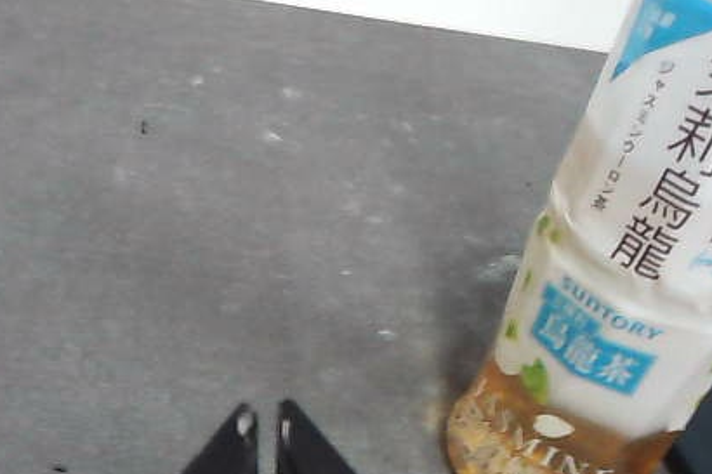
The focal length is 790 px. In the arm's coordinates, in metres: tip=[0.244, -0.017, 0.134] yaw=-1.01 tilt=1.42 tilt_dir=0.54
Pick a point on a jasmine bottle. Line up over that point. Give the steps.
Jasmine bottle: pixel (627, 254)
Where the gripper would land: below the picture
Gap right in the picture ≈ 0.092 m
Gap up in the picture ≈ 0.083 m
Picture right, in the arm's axes = (cos(yaw), sin(yaw)) = (cos(-1.01), sin(-1.01)) = (0.532, -0.847)
Picture up, in the arm's axes = (-sin(yaw), cos(yaw)) = (0.847, 0.532)
Move = gap right × picture right + gap up × picture up = 0.092 × (0.532, -0.847) + 0.083 × (0.847, 0.532) = (0.119, -0.034) m
Goal = tip + move = (0.244, -0.017) + (0.119, -0.034) = (0.363, -0.051) m
Distance to move = √(0.119² + (-0.034)²) = 0.124 m
Lined up already (within 0.02 m)? 0.124 ≥ 0.02, so no
